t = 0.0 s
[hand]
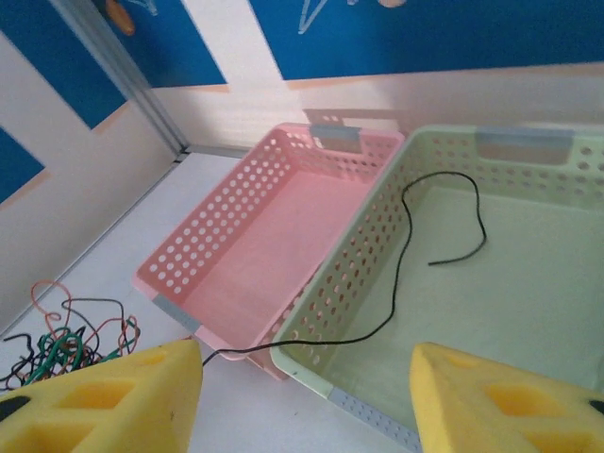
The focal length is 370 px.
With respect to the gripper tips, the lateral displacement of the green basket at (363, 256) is 5.9 centimeters right.
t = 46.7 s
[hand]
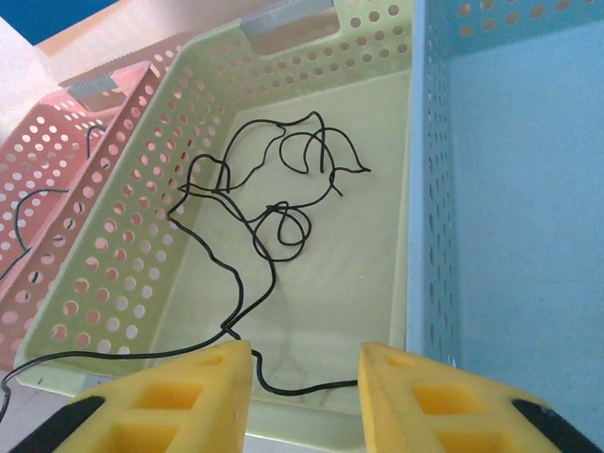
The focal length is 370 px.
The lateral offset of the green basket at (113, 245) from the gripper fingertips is 13.1 centimeters left.
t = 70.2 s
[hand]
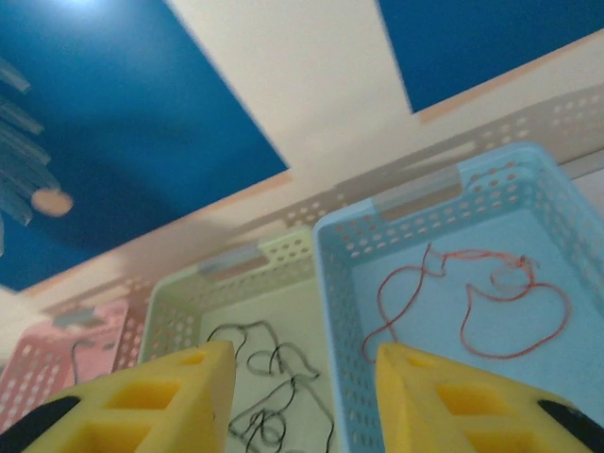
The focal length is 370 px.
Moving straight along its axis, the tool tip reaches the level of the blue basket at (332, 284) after 21.1 centimeters.
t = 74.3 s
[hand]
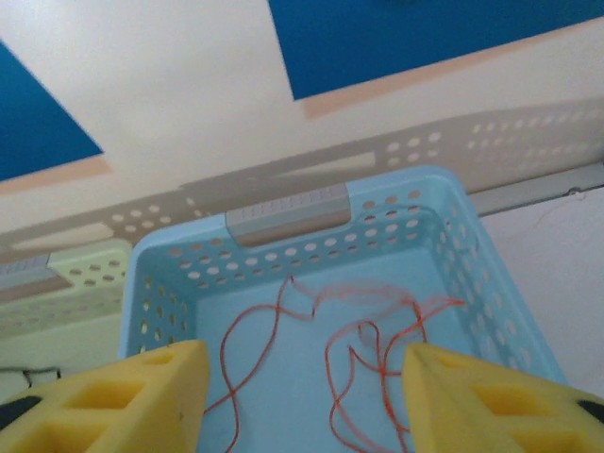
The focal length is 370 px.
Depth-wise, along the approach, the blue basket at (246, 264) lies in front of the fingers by 15.8 centimeters.
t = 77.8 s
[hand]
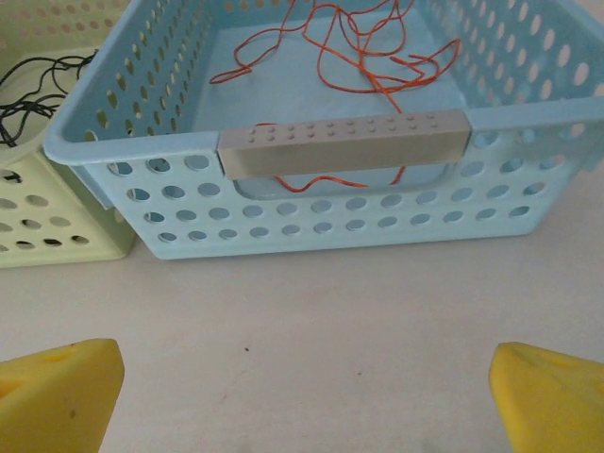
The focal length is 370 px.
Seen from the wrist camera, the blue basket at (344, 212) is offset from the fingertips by 1.7 centimeters right.
